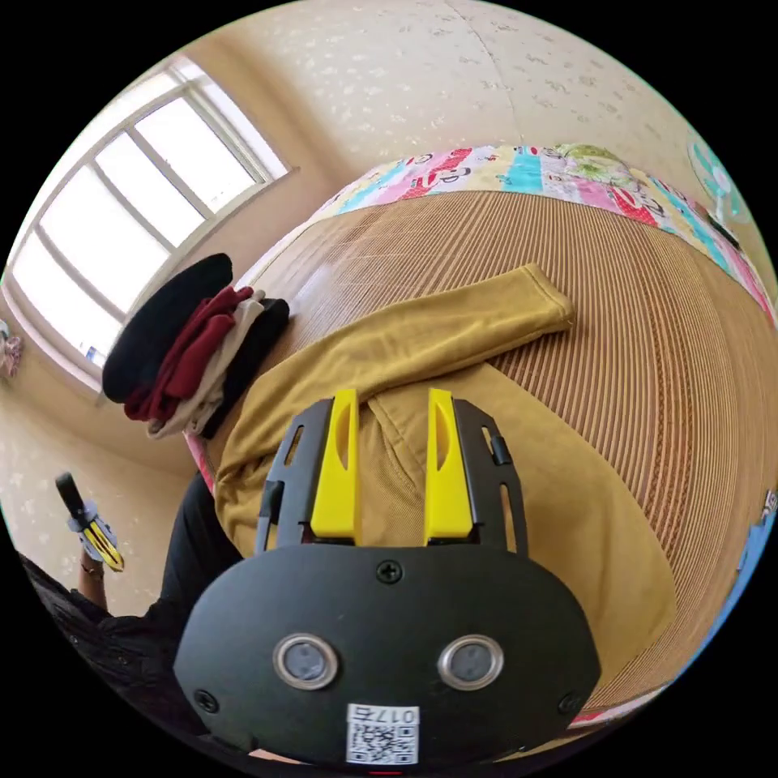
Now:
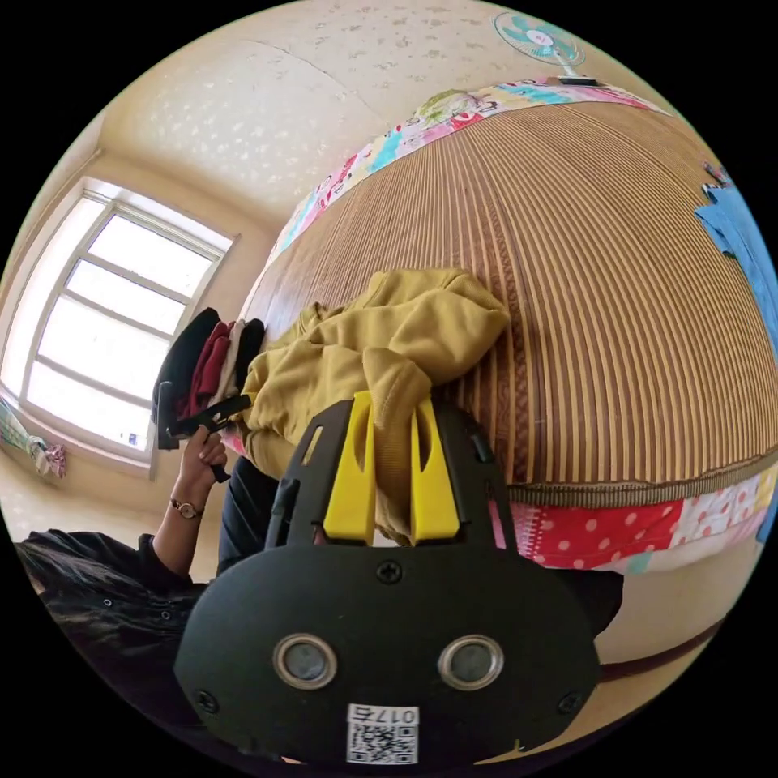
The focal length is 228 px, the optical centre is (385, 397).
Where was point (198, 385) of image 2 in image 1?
[168, 377]
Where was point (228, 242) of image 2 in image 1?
[283, 171]
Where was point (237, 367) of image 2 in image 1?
[232, 365]
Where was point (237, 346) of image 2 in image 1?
[243, 336]
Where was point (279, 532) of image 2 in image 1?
on the gripper
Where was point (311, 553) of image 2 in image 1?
on the gripper
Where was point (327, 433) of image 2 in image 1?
moved
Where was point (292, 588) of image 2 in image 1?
on the gripper
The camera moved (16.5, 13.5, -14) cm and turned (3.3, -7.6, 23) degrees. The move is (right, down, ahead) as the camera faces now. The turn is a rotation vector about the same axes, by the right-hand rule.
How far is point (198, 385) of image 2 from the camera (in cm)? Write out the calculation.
Same point in image 1: (168, 377)
Lens distortion: too large to triangulate
Depth by eye ≈ 43.7 cm
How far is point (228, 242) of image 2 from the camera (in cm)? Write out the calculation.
Same point in image 1: (283, 171)
Lens distortion: too large to triangulate
Depth by eye ≈ 117.8 cm
